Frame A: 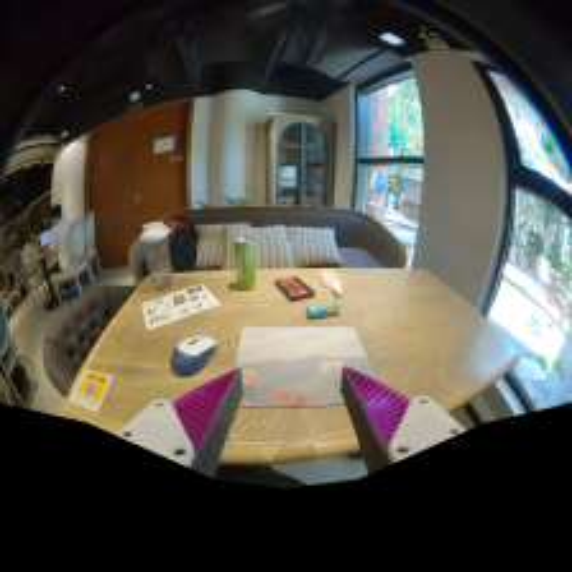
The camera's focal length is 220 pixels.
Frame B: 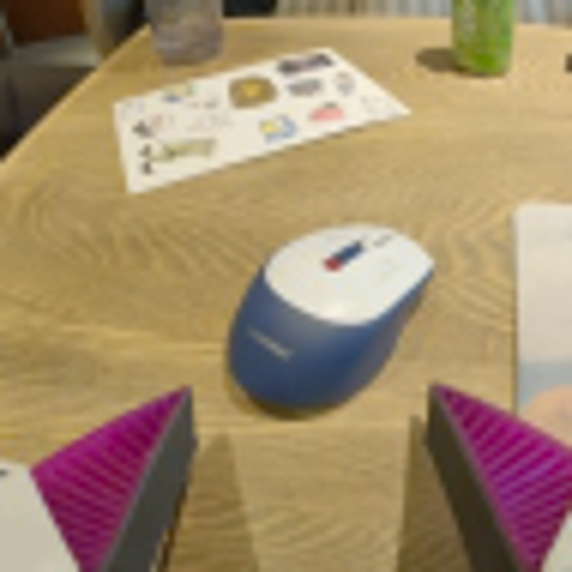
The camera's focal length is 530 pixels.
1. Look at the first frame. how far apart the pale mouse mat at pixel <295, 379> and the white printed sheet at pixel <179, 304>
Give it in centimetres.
39.4 centimeters.
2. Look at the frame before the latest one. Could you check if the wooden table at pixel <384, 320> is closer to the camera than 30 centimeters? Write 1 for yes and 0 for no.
0
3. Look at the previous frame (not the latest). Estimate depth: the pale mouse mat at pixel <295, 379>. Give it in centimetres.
37.2 centimeters.
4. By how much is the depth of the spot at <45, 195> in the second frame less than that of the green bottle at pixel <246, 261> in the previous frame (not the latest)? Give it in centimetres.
27.4 centimeters.
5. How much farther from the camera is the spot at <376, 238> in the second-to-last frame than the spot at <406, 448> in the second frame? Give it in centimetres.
131.7 centimeters.
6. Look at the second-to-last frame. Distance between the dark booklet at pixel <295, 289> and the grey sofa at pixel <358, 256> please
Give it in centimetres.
100.6 centimeters.
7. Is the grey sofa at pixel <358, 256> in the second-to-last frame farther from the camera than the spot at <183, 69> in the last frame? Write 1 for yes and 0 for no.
1
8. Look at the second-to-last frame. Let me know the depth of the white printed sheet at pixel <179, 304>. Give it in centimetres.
58.1 centimeters.
